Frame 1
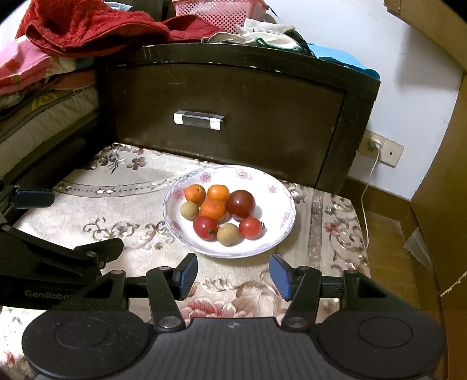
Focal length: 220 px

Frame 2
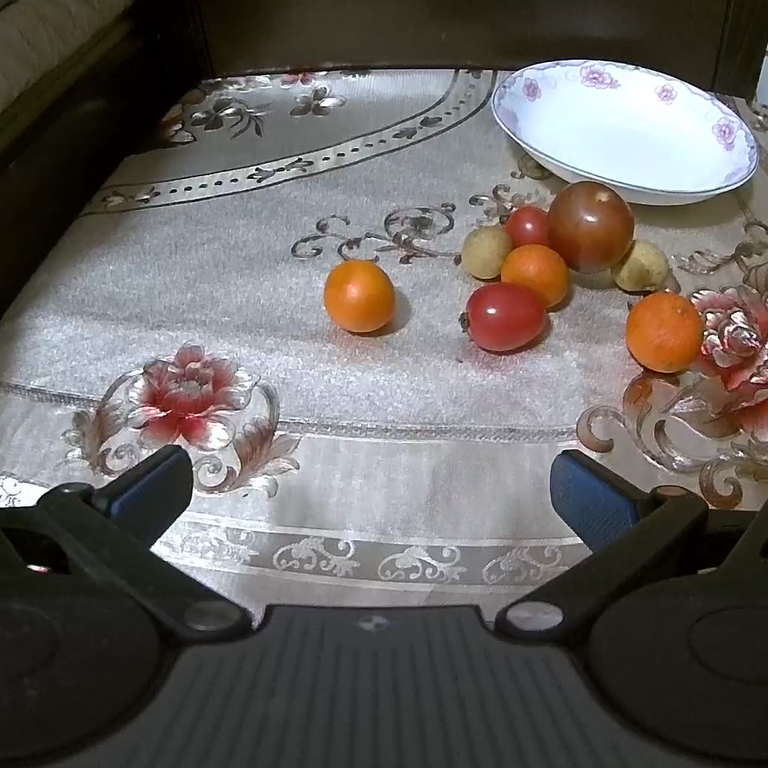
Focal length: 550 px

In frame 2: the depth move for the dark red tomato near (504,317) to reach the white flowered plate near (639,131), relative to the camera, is farther
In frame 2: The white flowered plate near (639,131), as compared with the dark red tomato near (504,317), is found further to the right in the image.
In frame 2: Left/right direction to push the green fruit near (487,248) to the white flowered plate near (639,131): right.
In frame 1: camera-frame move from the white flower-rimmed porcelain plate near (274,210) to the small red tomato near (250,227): 1.5 in to the left, 0.8 in down and 1.7 in back
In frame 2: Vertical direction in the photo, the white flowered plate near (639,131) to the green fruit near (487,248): down.
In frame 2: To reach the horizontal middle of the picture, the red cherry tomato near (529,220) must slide left.
